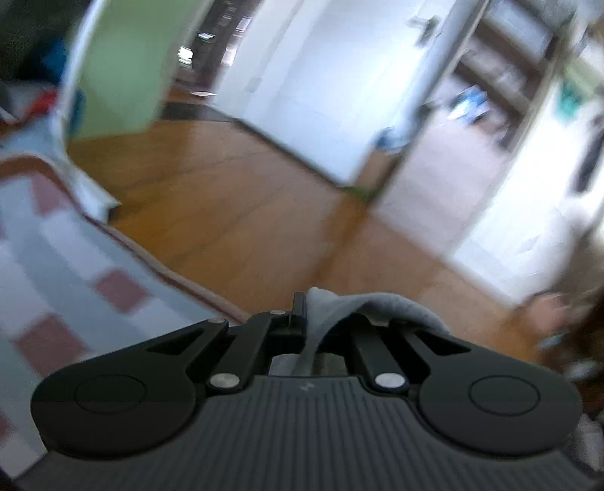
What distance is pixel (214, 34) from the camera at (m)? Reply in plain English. Somewhere near 1.479 m.
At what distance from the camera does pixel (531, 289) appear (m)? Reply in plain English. The depth is 1.234 m.
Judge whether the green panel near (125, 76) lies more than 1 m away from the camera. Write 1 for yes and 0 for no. 0
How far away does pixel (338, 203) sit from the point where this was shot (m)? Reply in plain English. Roughly 1.083 m from the viewpoint.
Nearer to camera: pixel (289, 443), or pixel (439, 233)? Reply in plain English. Pixel (289, 443) is closer to the camera.
